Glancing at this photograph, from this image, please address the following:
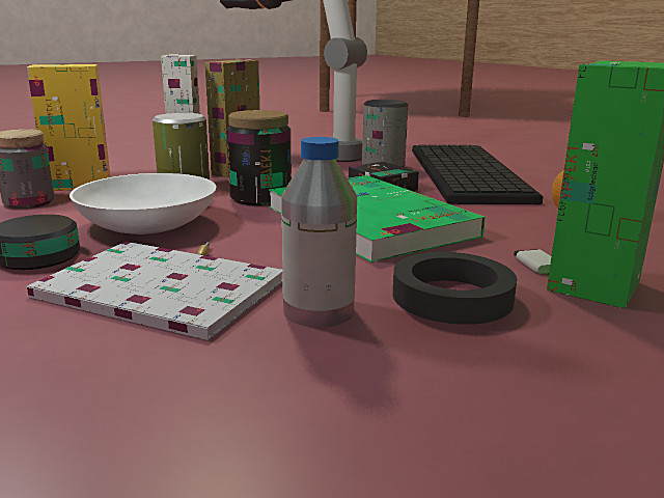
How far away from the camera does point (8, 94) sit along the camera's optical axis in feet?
6.712

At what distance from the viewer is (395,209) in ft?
2.432

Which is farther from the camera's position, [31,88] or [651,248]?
[31,88]

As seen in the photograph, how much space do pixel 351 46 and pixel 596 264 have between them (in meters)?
0.636

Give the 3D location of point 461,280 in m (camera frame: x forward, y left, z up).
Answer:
(0.598, -0.124, -0.030)

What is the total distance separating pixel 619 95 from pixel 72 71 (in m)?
0.696

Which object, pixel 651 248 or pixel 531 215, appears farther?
pixel 531 215

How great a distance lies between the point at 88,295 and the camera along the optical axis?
532 millimetres

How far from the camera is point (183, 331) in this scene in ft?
1.608

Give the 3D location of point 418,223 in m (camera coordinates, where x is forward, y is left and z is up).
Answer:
(0.689, -0.096, 0.028)

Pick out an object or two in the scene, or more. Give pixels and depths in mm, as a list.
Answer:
- plug (534,259): 629 mm
- can (384,132): 1014 mm
- box (225,99): 945 mm

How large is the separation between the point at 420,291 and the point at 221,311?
0.166 m

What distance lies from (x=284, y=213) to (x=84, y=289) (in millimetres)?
200

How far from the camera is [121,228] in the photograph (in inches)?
26.95

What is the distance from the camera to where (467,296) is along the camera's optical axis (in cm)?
51.0

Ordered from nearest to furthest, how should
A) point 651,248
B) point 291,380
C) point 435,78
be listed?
point 291,380 < point 651,248 < point 435,78

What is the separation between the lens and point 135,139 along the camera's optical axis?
4.242 feet

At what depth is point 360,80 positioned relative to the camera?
2639mm
